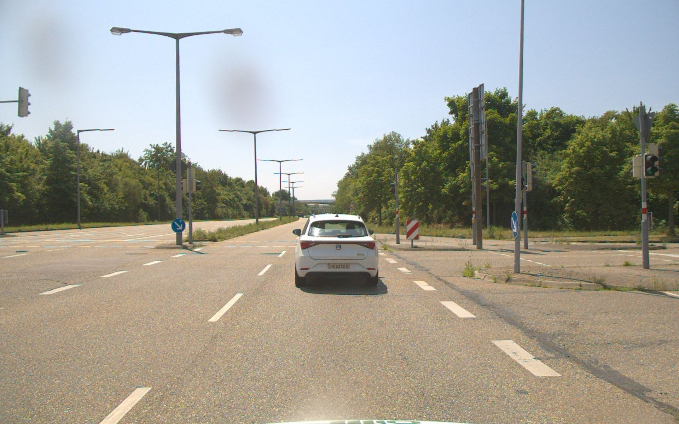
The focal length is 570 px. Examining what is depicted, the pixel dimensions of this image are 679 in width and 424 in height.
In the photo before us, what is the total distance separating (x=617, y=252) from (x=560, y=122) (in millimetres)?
33013

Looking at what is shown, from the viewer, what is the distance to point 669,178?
30.5 metres

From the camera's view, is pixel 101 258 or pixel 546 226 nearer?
pixel 101 258

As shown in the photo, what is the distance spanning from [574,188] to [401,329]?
133 feet

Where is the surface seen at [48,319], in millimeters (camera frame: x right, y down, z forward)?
(-4217, 1513, 8127)

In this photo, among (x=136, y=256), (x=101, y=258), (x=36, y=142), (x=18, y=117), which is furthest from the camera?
(x=36, y=142)

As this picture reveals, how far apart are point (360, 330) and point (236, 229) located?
32774 millimetres

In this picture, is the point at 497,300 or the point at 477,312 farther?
the point at 497,300

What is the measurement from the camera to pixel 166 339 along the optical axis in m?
6.89

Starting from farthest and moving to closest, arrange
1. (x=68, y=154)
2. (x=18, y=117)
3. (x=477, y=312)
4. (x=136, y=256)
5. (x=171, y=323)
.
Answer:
1. (x=68, y=154)
2. (x=18, y=117)
3. (x=136, y=256)
4. (x=477, y=312)
5. (x=171, y=323)

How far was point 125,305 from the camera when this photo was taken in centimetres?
943

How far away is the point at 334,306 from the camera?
913 cm

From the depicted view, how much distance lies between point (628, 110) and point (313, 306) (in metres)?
47.2

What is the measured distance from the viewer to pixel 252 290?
11.2 m

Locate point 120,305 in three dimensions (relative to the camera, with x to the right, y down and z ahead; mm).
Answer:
(-3702, 1528, 9425)

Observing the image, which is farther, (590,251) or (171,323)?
(590,251)

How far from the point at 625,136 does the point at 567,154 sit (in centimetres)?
851

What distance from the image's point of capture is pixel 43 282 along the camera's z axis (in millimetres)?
12337

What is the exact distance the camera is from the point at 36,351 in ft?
20.2

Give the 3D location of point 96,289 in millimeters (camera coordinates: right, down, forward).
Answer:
(-4915, 1519, 11265)

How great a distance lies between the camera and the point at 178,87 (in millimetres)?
24972

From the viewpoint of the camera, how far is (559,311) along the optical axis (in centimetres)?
873

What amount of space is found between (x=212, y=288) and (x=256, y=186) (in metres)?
43.9
